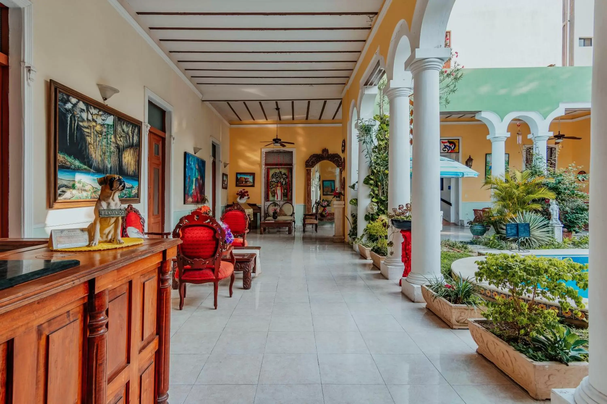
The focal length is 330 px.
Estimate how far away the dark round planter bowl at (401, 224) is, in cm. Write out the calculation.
Opposite edges: (391, 223), (411, 224)
Physical size ≈ 27.0 cm
Apparent size = √((411 − 391)² + (224 − 223)²) = 20 px
Distance from the camera = focal length × physical size ÷ apparent size = 330 × 27.0 ÷ 20 = 445.5 cm
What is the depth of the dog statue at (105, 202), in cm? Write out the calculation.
Opposite edges: (107, 174), (105, 242)
Physical size ≈ 30.9 cm
Apparent size = √((107 − 105)² + (242 − 174)²) = 68 px
Distance from the camera = focal length × physical size ÷ apparent size = 330 × 30.9 ÷ 68 = 150.0 cm
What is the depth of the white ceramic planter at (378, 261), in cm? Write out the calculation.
Opposite edges: (369, 252), (385, 258)
Physical size ≈ 29.7 cm
Apparent size = √((385 − 369)² + (258 − 252)²) = 17 px
Distance from the camera = focal length × physical size ÷ apparent size = 330 × 29.7 ÷ 17 = 576.5 cm
